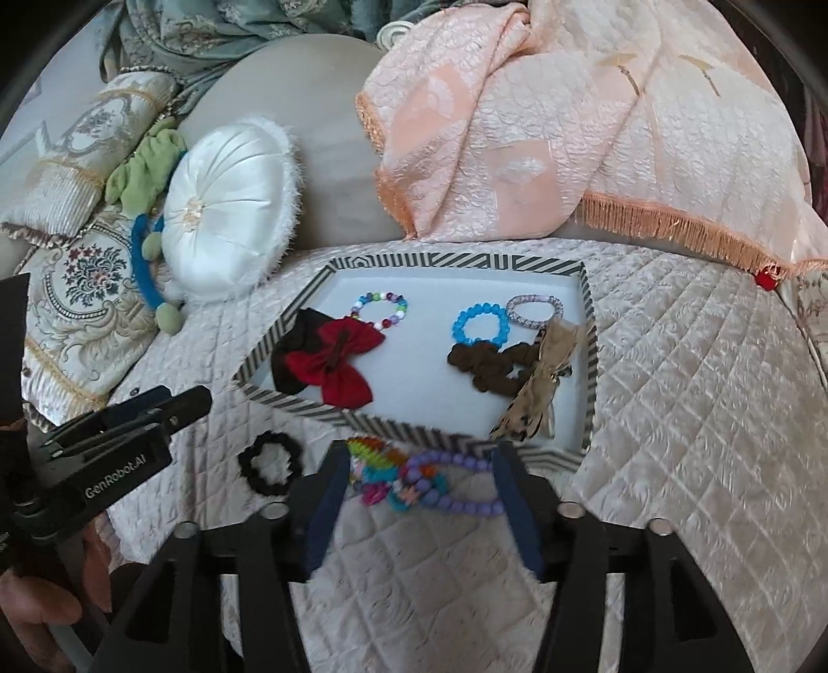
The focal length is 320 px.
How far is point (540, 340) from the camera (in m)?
0.276
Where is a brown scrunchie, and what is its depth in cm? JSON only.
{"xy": [486, 364], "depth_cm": 25.5}
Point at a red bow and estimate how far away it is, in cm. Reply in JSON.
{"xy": [336, 360], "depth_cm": 28.0}
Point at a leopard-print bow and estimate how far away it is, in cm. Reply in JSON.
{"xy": [543, 388], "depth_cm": 21.4}
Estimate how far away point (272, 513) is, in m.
0.070
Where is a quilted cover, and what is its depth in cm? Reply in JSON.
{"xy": [673, 388], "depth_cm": 21.6}
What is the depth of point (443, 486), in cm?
20.7
